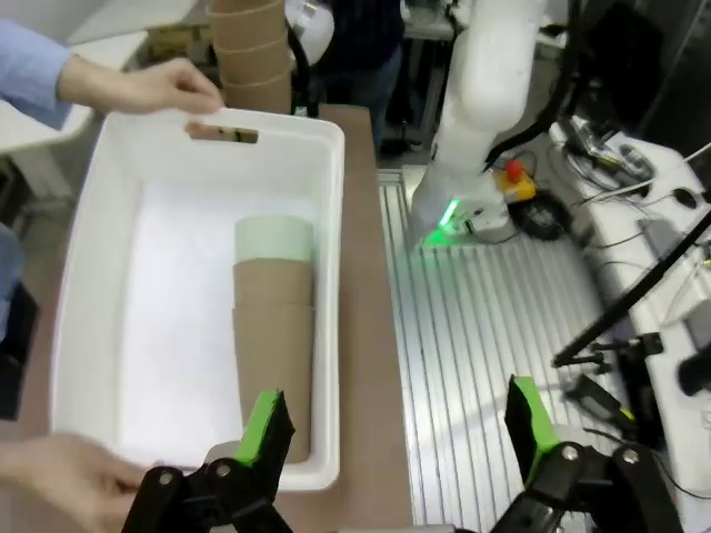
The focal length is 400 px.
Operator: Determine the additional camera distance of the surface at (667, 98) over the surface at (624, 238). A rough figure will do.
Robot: approx. 1468 millimeters
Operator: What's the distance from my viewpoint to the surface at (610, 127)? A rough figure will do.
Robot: approx. 1009 millimeters
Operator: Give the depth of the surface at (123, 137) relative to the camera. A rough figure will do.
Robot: approx. 380 millimeters
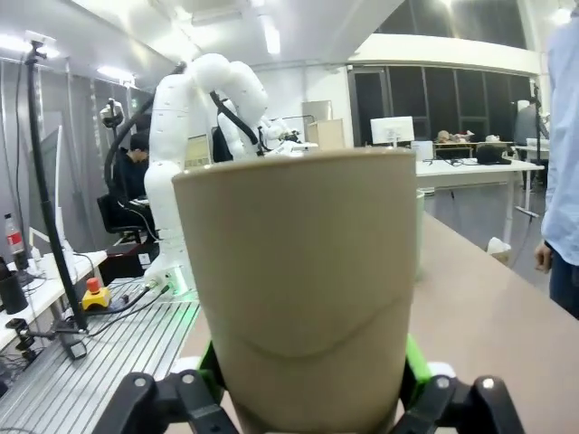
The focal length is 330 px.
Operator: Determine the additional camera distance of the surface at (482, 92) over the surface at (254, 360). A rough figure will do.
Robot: approx. 5303 millimeters
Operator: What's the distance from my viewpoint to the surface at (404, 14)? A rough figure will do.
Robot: approx. 4720 millimeters
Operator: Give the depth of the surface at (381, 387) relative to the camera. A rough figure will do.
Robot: approx. 84 millimeters
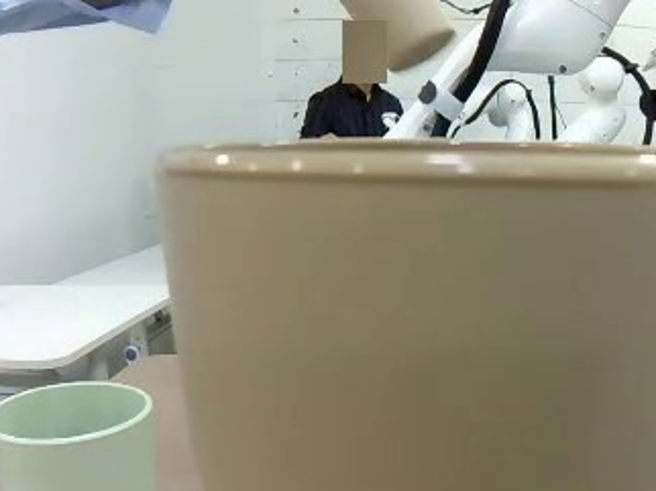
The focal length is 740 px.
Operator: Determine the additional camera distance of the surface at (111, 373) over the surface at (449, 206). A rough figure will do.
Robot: approx. 1191 millimeters
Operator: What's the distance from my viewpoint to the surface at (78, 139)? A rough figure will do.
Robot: approx. 2683 millimeters
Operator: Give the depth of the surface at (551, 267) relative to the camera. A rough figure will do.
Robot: approx. 66 millimeters
